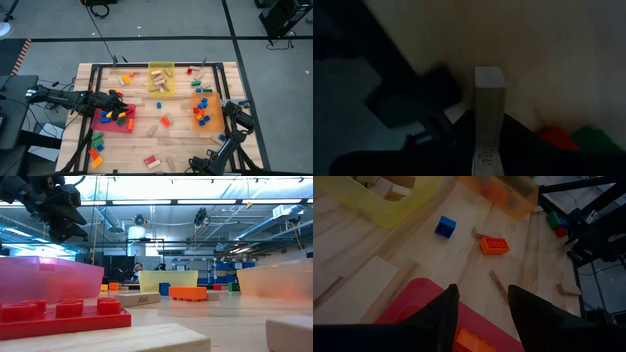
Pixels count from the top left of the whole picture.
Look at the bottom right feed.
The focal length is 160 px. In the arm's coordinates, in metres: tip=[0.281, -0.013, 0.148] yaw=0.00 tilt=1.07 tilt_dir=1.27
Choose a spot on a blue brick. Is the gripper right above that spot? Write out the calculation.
Blue brick: pixel (445, 227)
Going straight down, the gripper lands at: (425, 337)
Offset right in the image ≈ -0.005 m (as if seen from straight overhead; perspective puts the point's pixel right of the landing spot)
Offset up in the image ≈ 0.189 m
Image right, in the arm's axes = (cos(yaw), sin(yaw)) = (cos(0.00), sin(0.00)) = (1.000, 0.000)
Image up, in the arm's axes = (-sin(yaw), cos(yaw)) = (0.000, 1.000)
Move = offset right × image right + offset up × image up = -0.005 × (1.000, 0.000) + 0.189 × (0.000, 1.000) = (-0.005, 0.189) m
Goal = tip + move = (0.281, -0.013) + (-0.005, 0.189) = (0.276, 0.176) m
Distance to move = √((-0.005)² + 0.189²) = 0.189 m
Lined up (within 0.02 m)? 0.189 ≥ 0.02, so no
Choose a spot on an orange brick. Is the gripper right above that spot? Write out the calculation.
Orange brick: pixel (495, 245)
Going straight down, the gripper lands at: (425, 337)
Offset right in the image ≈ 0.112 m
Offset up in the image ≈ 0.195 m
Image right, in the arm's axes = (cos(yaw), sin(yaw)) = (cos(0.00), sin(0.00)) = (1.000, 0.000)
Image up, in the arm's axes = (-sin(yaw), cos(yaw)) = (0.000, 1.000)
Move = offset right × image right + offset up × image up = 0.112 × (1.000, 0.000) + 0.195 × (0.000, 1.000) = (0.112, 0.195) m
Goal = tip + move = (0.281, -0.013) + (0.112, 0.195) = (0.393, 0.182) m
Distance to move = √(0.112² + 0.195²) = 0.225 m
Lined up (within 0.02 m)? 0.225 ≥ 0.02, so no
